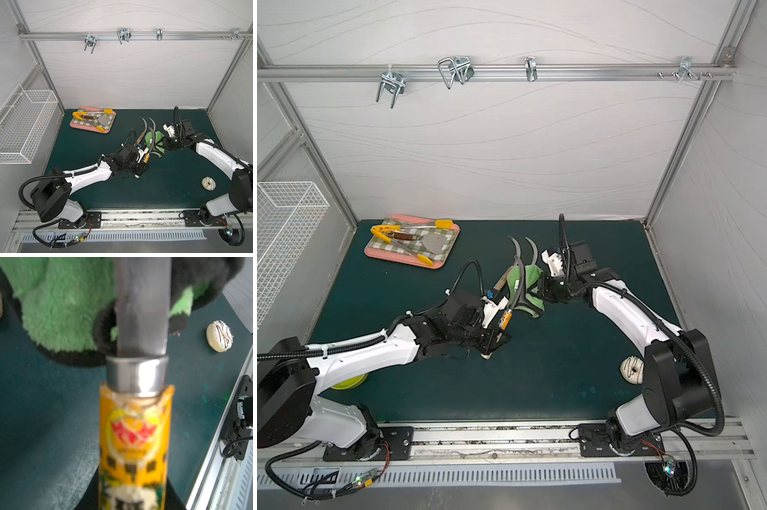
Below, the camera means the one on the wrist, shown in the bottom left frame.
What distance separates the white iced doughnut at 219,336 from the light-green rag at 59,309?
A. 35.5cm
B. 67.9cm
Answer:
A
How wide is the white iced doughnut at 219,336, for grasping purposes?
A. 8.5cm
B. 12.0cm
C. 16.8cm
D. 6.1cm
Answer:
D
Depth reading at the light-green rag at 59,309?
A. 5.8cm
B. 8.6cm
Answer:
A
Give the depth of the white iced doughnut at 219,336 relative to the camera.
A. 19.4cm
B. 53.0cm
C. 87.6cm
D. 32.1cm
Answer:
D
